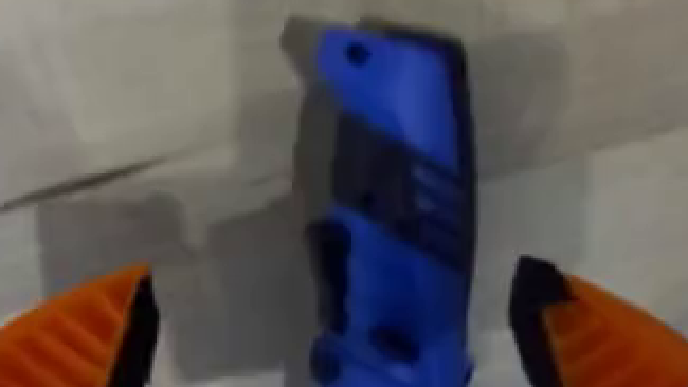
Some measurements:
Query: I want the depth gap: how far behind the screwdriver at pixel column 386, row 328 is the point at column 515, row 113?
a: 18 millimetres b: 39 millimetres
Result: b: 39 millimetres
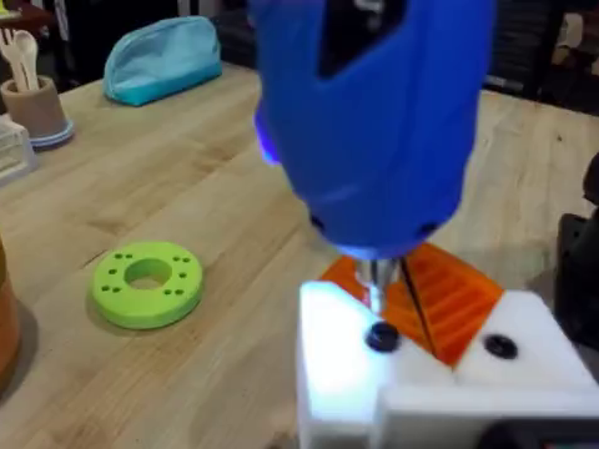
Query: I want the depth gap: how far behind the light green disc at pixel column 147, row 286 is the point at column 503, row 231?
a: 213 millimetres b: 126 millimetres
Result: b: 126 millimetres
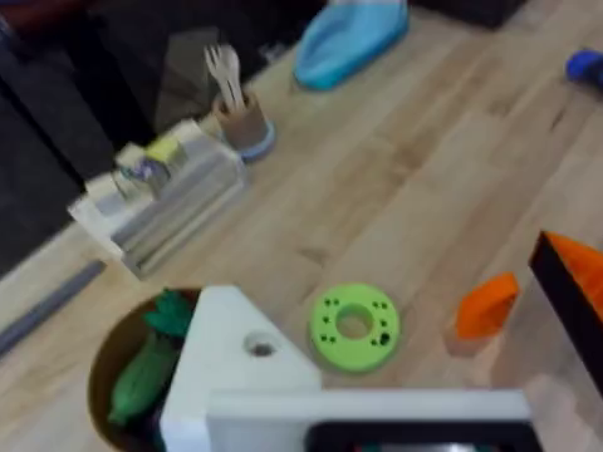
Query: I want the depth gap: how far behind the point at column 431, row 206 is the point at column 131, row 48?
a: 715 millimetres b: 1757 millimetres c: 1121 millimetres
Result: b: 1757 millimetres
